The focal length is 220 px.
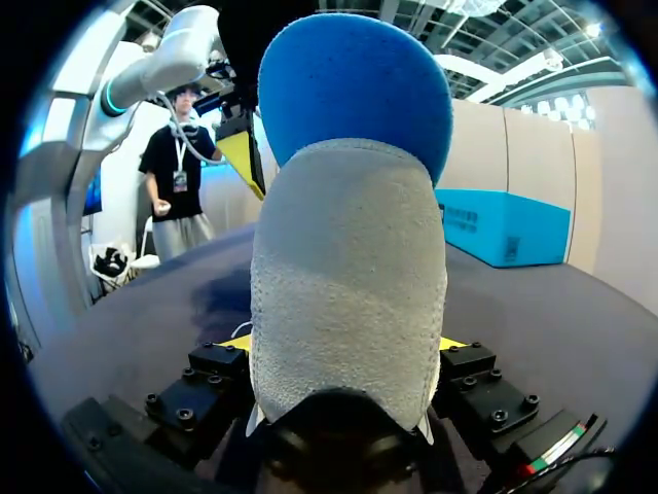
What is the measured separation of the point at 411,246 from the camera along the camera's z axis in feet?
0.20

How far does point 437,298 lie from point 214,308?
0.22 m

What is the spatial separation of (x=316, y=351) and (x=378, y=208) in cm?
4.4

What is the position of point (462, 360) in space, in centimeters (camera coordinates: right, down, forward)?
(4.7, 4.3, 6.9)

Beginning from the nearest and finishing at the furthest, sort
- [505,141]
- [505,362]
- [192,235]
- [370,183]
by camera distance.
[370,183] → [505,362] → [192,235] → [505,141]

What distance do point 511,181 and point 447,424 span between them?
7.053ft

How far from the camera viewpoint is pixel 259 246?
67 mm

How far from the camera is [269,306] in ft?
0.20

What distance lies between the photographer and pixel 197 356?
0.216ft

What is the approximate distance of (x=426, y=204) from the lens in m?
0.07

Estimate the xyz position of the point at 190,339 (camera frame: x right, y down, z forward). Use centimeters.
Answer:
(-13.3, 7.5, 14.3)

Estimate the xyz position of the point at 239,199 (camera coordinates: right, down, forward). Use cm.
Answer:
(-94.6, -49.2, 176.2)

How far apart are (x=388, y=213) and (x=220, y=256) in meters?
0.40

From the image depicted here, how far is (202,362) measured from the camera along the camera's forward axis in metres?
0.07

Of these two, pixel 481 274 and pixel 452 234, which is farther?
pixel 452 234

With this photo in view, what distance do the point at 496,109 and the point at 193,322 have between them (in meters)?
2.40

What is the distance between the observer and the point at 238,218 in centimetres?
179.7

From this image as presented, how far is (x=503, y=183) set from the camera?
149.2 centimetres

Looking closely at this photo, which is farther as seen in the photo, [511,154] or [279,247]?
[511,154]

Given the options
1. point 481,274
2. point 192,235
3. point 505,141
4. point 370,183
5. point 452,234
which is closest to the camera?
point 370,183

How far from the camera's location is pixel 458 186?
5.449 feet

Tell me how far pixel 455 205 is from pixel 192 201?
1315mm
